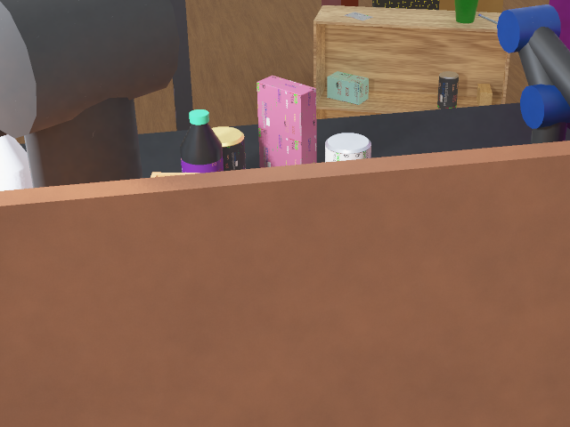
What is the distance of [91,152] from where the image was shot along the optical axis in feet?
2.233

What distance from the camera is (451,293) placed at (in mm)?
647

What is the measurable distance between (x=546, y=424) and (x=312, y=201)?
27.4 cm

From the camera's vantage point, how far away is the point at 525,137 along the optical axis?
1.794 meters

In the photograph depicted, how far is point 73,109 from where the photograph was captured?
0.655m

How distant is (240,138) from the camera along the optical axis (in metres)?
1.552

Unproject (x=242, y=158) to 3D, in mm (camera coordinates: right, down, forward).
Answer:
(-69, -89, 1568)

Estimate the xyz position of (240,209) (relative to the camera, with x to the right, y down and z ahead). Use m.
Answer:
(-0.028, -0.002, 0.590)

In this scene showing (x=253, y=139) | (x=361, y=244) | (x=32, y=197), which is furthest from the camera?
(x=253, y=139)

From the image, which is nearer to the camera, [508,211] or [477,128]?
[508,211]

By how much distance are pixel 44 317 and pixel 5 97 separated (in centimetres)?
15.7

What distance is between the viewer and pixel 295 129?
1551 millimetres

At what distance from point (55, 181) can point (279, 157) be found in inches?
36.43

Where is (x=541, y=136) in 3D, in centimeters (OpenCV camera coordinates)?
(39.4, -11.9, 147.7)

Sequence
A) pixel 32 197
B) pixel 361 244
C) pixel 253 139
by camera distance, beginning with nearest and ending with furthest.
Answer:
pixel 32 197, pixel 361 244, pixel 253 139

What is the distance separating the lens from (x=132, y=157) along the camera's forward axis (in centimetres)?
71.0

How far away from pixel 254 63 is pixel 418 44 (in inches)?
56.47

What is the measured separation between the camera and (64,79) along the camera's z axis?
24.73 inches

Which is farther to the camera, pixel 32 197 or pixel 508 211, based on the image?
pixel 508 211

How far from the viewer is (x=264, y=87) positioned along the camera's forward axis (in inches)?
61.48

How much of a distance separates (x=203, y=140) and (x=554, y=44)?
21.66 inches

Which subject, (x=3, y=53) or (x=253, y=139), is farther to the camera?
(x=253, y=139)

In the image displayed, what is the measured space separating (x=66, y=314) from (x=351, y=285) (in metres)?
0.184
